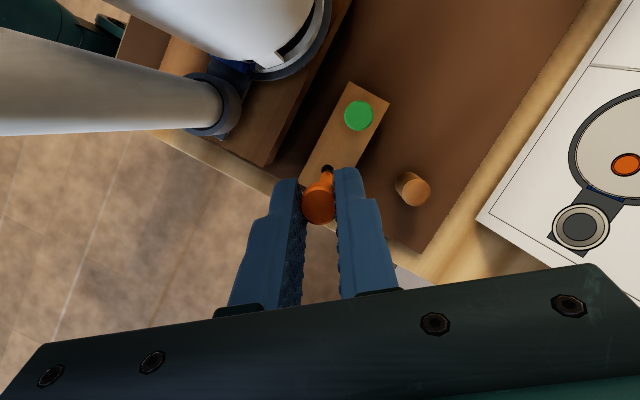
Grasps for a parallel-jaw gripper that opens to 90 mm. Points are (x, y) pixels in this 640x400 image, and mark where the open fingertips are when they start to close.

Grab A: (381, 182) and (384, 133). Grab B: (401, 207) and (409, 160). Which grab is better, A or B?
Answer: B

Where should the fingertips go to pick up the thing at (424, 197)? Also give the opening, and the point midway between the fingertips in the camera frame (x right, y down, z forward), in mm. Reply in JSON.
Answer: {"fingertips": [[388, 204], [429, 165]], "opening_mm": 41, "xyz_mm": [66, -11, 257]}

